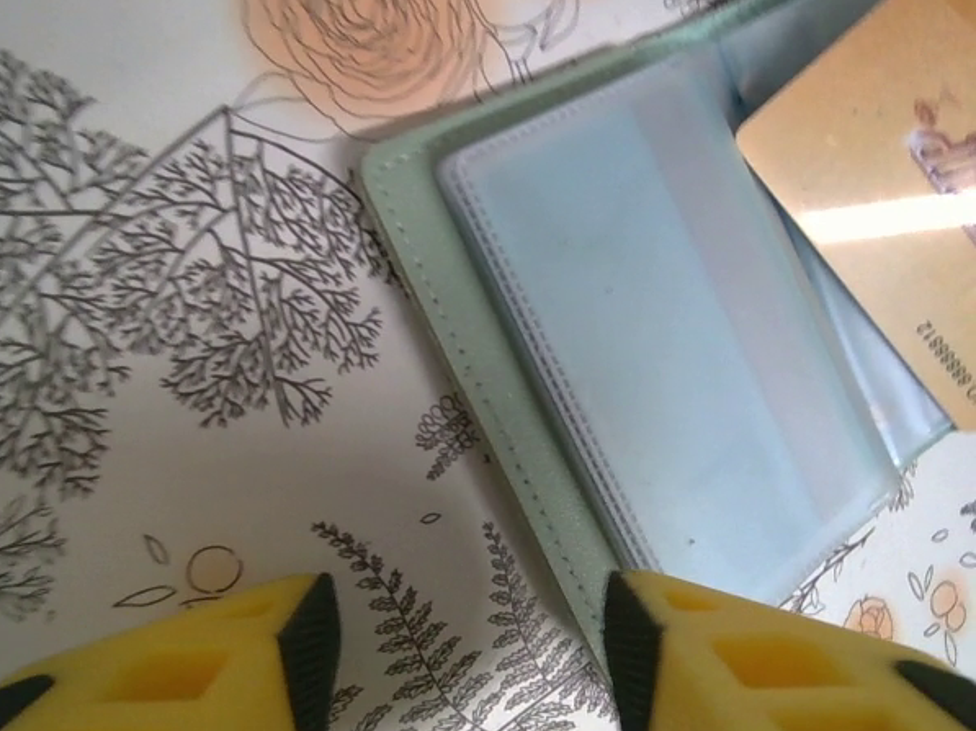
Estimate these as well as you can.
[request] Euclidean distance, fingertips → the yellow-orange card?
[A] 30.7cm
[B] 10.7cm
[C] 18.2cm
[D] 51.8cm
[reply] B
[request] Along the line the hand is pointing, how far ahead of the fingertips does the grey-green folding card holder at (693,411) lie?
[A] 2.0cm
[B] 3.5cm
[C] 0.7cm
[D] 1.1cm
[reply] B
[request] Sideways adjustment for the grey-green folding card holder?
[A] right: 4.2cm
[B] left: 4.2cm
[reply] A
